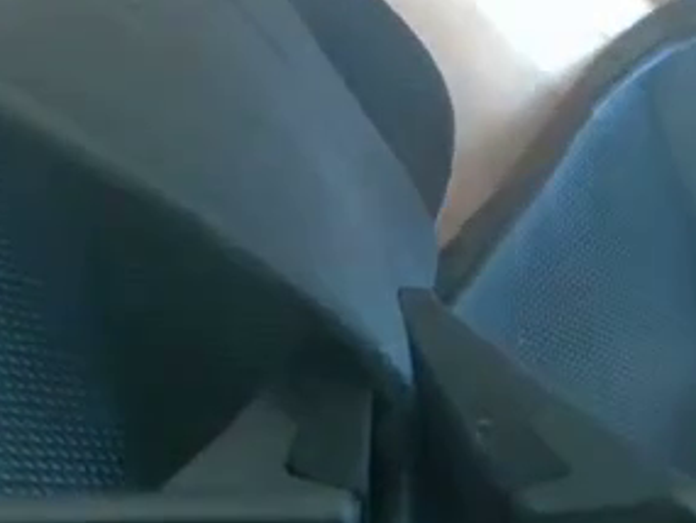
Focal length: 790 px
Identify the one closer to the camera: the point at <35, 372> or the point at <685, 294>.
The point at <35, 372>, by the look of it.

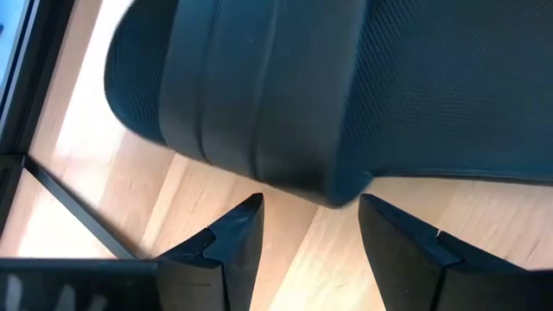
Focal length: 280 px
Identify the one closer to the camera: the point at <12, 238> or the point at <163, 13>.
The point at <163, 13>, by the look of it.

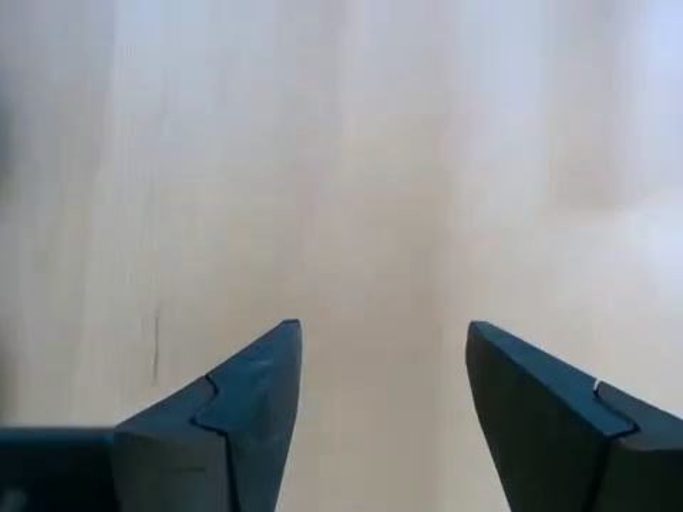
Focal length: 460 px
Identify the one closer to the camera: the point at <91, 121> or the point at <648, 101>.
The point at <91, 121>, by the look of it.

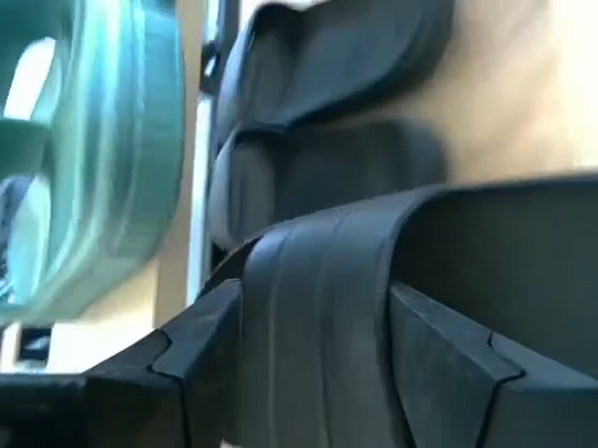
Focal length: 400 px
Identify the one closer to the camera: the point at <424, 335> or the point at <384, 113>.
The point at <424, 335>, by the look of it.

